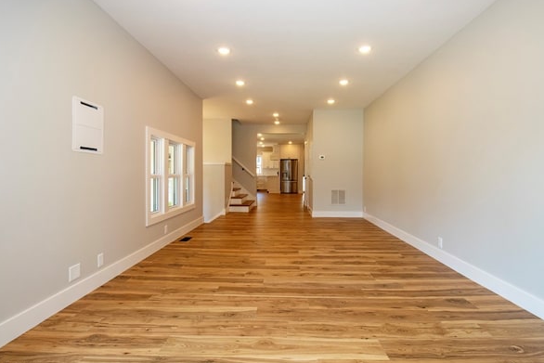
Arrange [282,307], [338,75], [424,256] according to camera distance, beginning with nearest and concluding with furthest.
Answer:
[282,307] < [424,256] < [338,75]

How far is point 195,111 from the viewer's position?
514 centimetres

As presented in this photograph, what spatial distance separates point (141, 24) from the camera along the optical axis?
282cm

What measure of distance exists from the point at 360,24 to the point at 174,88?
2910 millimetres

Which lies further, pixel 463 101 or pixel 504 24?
pixel 463 101

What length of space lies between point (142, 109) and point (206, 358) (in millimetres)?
2890

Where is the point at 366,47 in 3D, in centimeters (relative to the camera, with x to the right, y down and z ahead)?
(118, -166, 322)

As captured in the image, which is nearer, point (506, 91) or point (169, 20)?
point (506, 91)

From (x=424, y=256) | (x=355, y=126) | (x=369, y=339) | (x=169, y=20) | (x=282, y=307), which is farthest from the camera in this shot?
(x=355, y=126)

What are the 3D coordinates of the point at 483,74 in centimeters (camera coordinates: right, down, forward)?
(206, -104, 250)

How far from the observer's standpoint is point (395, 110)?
4626 millimetres

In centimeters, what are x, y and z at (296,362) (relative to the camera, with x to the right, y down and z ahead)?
(15, 106, 154)

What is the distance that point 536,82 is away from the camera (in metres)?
1.97

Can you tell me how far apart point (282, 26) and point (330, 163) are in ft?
13.9

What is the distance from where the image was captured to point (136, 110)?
10.5 feet

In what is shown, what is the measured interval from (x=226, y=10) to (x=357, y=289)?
297 centimetres

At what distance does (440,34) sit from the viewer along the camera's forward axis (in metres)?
2.91

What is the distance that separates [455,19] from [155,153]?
3.98 meters

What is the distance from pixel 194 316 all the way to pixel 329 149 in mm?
5302

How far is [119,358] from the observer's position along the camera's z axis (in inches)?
63.0

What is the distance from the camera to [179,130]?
4.45m

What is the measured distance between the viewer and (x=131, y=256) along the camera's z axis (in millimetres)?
3129
